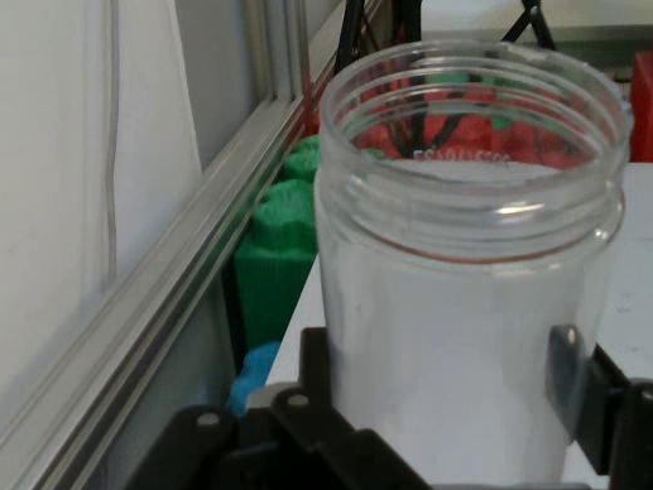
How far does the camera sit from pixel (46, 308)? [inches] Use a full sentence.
Looking through the camera, pixel (46, 308) is about 25.3 inches away.
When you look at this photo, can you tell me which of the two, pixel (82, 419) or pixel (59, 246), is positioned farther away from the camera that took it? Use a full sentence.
As for pixel (82, 419) and pixel (59, 246), the farther away is pixel (59, 246).
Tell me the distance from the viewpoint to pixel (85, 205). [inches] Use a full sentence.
The range from the camera to pixel (85, 205) is 27.4 inches.
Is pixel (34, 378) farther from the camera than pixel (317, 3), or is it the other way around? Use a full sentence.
Out of pixel (34, 378) and pixel (317, 3), the one further from the camera is pixel (317, 3).
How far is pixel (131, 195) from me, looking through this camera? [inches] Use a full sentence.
From the viewpoint of this photo, pixel (131, 195) is 30.4 inches away.
